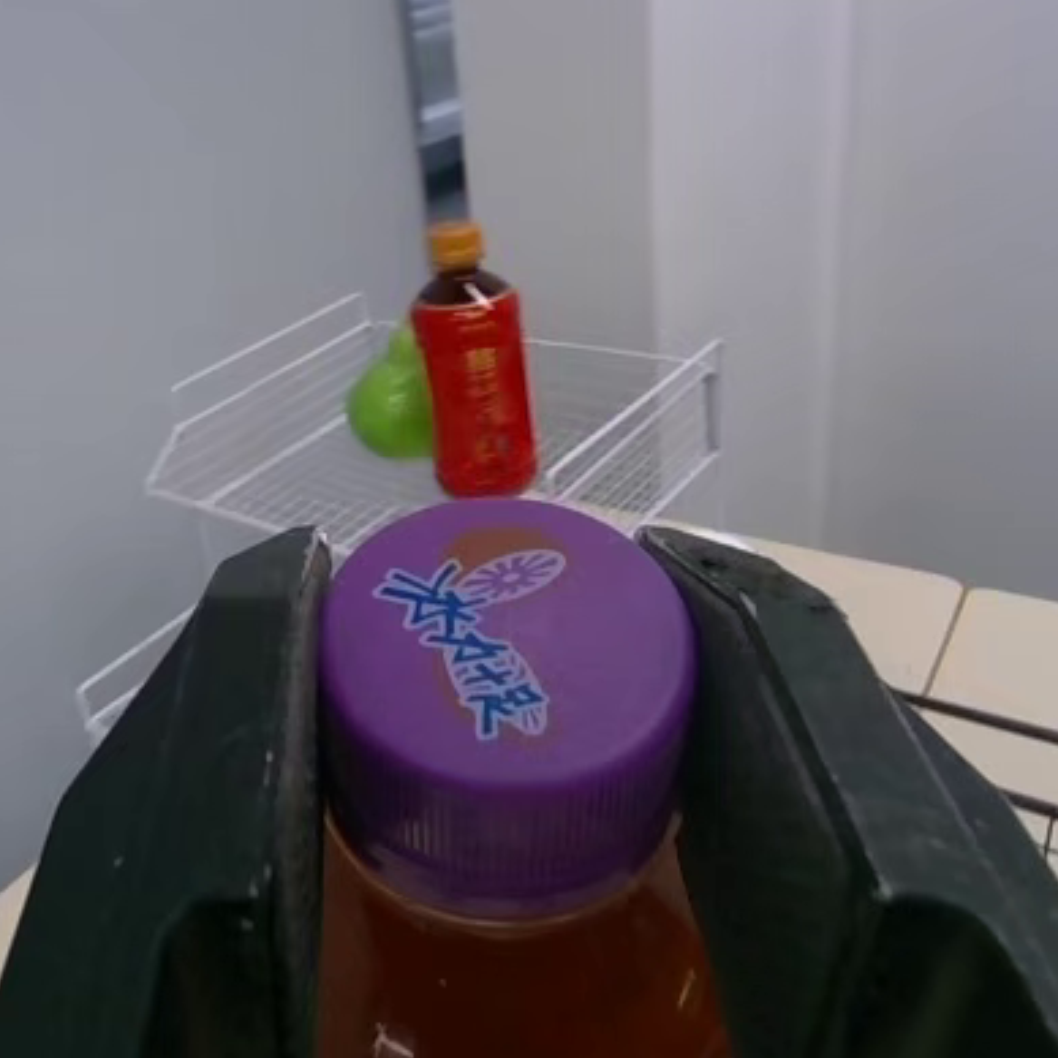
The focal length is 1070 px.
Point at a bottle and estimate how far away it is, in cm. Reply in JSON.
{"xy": [463, 314], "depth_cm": 55.5}
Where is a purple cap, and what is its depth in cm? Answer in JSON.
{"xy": [507, 640], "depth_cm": 8.2}
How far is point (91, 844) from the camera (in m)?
0.06
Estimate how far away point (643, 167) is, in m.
0.91
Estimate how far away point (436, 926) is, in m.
0.08
